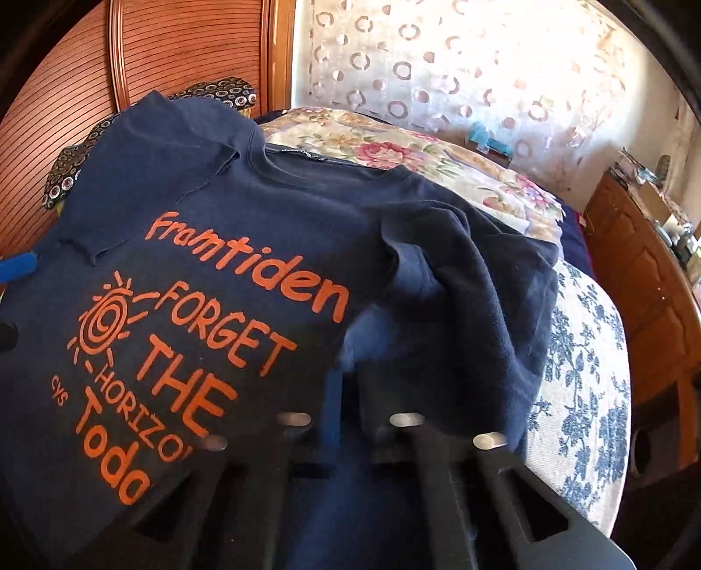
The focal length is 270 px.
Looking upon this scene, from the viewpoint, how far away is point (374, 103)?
164.2 cm

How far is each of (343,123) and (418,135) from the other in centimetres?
35.0

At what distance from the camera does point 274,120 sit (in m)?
1.019

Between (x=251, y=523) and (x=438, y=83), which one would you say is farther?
(x=438, y=83)

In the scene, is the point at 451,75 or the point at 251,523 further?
the point at 451,75

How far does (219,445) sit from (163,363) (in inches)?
2.99

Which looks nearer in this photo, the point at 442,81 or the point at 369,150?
the point at 369,150

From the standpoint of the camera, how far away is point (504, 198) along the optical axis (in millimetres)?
907

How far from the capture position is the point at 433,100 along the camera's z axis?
147.6cm

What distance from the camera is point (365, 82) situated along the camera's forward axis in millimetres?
1532

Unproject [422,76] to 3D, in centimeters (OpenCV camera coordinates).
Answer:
(52.5, -155.4, 136.3)

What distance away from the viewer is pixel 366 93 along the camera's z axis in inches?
63.03

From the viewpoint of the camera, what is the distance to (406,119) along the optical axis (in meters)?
1.661

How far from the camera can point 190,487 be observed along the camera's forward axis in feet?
0.172

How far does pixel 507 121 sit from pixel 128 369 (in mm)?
2193

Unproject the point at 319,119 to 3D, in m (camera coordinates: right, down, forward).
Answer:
(-0.113, -0.847, 1.064)

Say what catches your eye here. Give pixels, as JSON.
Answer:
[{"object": "shirt", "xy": [196, 245]}, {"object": "blue-flowered sheet", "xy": [578, 350]}]

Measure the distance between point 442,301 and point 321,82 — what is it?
2254mm
